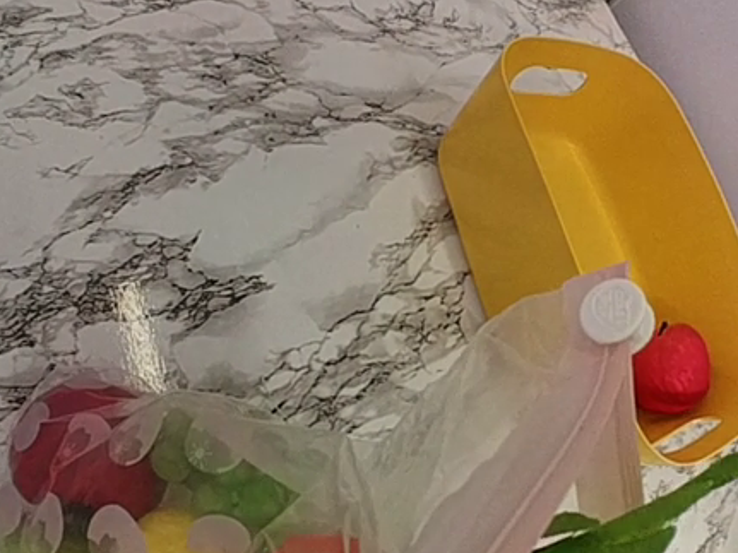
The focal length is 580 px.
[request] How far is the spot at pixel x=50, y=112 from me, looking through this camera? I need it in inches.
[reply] 13.5 inches.
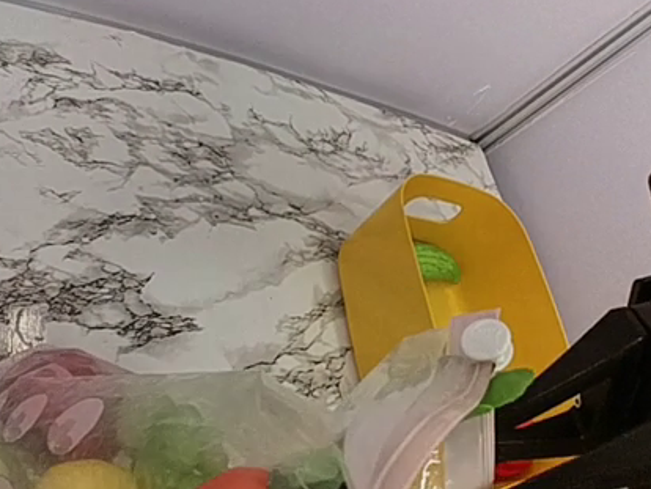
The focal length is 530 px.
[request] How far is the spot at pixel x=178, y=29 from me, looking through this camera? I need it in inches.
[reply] 22.0 inches.
